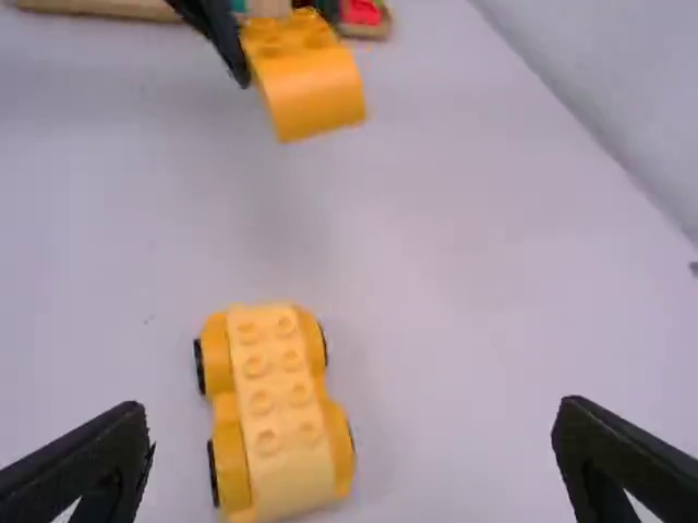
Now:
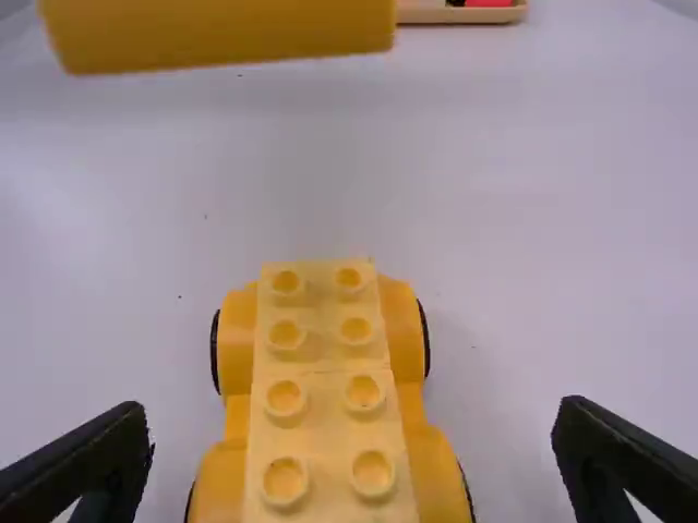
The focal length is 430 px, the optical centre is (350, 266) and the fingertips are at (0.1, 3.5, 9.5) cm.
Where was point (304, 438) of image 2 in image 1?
[273, 420]
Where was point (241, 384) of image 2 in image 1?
[223, 387]
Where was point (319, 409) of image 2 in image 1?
[278, 405]
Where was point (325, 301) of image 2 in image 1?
[273, 341]
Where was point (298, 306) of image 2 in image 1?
[258, 345]
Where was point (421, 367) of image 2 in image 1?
[323, 364]
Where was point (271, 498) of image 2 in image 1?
[262, 450]
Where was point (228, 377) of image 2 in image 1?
[213, 383]
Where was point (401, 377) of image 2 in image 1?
[313, 374]
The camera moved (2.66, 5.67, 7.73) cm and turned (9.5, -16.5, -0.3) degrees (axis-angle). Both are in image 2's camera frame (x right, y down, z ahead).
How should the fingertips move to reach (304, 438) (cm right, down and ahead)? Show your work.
Match in image 1: (273, 420)
Lens distortion: small
With the camera's turn undone = (273, 420) rotated by (-9.5, 16.5, 0.3) degrees = (396, 504)
Shift in x = 396 - 304 = 92 px
Pixels from centre = 396 - 350 = 46 px
Depth = (focal length × move right - pixels from centre × move ahead) / shift = (430 × 2.66 - 46 × 7.73) / 92 = (1143.8 - 355.58) / 92 = 788.22 / 92 = 8.6 cm
Right of the camera = (x - centre x) × depth / focal length = (304 - 350) × 8.6 / 430 = -0.9 cm
Down from the camera = (y - centre y) × depth / focal length = (438 - 266) × 8.6 / 430 = 3.4 cm
From the fingertips = (right, down, depth) - fingertips = (-0.9, 3.4, 8.6) - (0.1, 3.5, 9.5) = (-1.0, -0.1, -0.9) cm
Between the fingers? yes
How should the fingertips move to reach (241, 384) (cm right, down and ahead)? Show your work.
Match in image 1: (223, 387)
Lens distortion: small
With the camera's turn undone = (223, 387) rotated by (-9.5, 16.5, 0.3) degrees = (346, 461)
Shift in x = 346 - 241 = 105 px
Pixels from centre = 346 - 350 = -4 px
Depth = (focal length × move right - pixels from centre × move ahead) / shift = (430 × 2.66 - (-4) × 7.73) / 105 = (1143.8 - (-30.92)) / 105 = 1174.72 / 105 = 11.2 cm
Right of the camera = (x - centre x) × depth / focal length = (241 - 350) × 11.2 / 430 = -2.8 cm
Down from the camera = (y - centre y) × depth / focal length = (384 - 266) × 11.2 / 430 = 3.1 cm
From the fingertips = (right, down, depth) - fingertips = (-2.8, 3.1, 11.2) - (0.1, 3.5, 9.5) = (-2.9, -0.4, 1.7) cm
Between the fingers? no
